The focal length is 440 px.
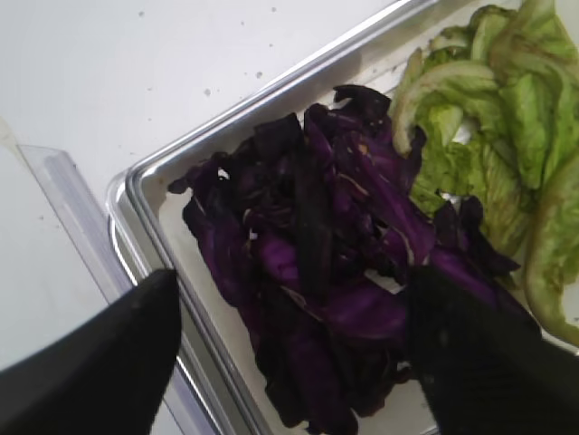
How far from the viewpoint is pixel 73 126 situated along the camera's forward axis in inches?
8.66

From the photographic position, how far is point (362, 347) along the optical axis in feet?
0.589

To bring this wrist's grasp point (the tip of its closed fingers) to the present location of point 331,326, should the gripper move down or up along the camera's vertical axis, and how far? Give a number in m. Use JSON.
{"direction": "down", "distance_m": 0.025}

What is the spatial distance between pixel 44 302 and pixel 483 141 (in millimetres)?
217

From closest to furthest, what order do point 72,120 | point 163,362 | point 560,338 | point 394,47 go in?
point 163,362 < point 560,338 < point 394,47 < point 72,120

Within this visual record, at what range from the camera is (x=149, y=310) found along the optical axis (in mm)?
93

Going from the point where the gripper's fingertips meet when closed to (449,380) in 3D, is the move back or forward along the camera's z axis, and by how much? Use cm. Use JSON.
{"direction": "back", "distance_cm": 3.3}

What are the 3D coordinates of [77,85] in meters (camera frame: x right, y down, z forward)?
(-0.105, -0.055, 0.220)

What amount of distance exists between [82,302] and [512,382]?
20.3 centimetres

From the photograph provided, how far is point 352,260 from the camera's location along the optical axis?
0.591 feet

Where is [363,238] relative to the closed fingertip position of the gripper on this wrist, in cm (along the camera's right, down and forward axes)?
(2.8, -1.1, 5.8)

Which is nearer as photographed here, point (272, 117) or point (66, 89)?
point (272, 117)

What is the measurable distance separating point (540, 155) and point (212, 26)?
153mm

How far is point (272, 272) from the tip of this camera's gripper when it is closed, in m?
0.061

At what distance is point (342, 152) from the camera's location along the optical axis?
178 mm

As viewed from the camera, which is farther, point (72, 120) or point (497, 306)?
point (72, 120)

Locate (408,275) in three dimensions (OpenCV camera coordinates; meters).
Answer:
(0.029, 0.020, 0.110)

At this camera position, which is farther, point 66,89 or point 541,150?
point 66,89

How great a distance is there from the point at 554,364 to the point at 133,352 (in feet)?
0.238

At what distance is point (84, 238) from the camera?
217 mm

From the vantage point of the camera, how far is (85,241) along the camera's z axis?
217 millimetres

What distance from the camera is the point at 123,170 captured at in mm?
217

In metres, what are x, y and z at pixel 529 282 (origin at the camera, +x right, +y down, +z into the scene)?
(0.089, 0.032, 0.167)

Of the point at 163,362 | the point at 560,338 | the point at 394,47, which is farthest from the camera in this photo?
the point at 394,47

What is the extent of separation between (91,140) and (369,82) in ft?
0.448

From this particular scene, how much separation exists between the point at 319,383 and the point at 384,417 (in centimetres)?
4.7

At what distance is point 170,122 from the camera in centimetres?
21.4
